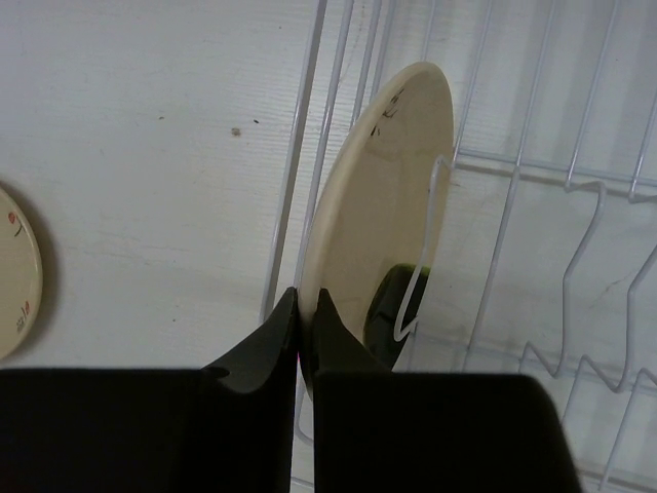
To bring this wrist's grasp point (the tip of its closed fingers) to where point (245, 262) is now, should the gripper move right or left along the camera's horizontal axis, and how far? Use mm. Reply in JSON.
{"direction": "left", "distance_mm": 51}

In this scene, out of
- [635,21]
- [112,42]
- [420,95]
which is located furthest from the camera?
[112,42]

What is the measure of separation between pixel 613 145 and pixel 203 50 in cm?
26.2

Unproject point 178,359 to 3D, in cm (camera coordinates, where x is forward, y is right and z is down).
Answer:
(29.3, -11.0, 7.8)

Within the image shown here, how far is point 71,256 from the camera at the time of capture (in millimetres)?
300

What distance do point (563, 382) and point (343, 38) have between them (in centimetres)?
25.4

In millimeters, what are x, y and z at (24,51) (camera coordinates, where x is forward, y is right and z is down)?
(290, -222, -146)

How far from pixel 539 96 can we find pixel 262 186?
0.179 metres

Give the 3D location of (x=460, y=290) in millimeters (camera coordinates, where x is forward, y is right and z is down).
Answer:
(253, 83, 24)

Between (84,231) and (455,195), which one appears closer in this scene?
(455,195)

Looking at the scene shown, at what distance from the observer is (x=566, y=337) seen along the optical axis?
244 millimetres

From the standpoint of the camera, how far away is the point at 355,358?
84 millimetres

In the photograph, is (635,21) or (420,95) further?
(635,21)

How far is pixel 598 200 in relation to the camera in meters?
0.234

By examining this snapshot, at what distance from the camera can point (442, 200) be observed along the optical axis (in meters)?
0.232

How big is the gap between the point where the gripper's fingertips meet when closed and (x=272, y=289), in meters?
0.130

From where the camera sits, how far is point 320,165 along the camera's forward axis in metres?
0.261

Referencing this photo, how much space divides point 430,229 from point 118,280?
0.741 ft

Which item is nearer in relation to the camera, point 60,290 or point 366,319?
point 366,319

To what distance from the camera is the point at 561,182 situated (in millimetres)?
237

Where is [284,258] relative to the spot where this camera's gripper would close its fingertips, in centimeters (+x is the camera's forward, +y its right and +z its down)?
(12.2, -2.3, -1.3)

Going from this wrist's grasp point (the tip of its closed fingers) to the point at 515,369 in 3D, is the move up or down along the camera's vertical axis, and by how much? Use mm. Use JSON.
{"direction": "down", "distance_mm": 57}

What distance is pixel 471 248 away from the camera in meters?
0.250

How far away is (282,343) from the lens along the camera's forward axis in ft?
0.304

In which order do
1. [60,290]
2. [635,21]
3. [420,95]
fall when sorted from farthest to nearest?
1. [60,290]
2. [635,21]
3. [420,95]

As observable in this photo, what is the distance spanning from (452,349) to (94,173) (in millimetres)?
278

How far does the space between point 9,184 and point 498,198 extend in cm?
35.2
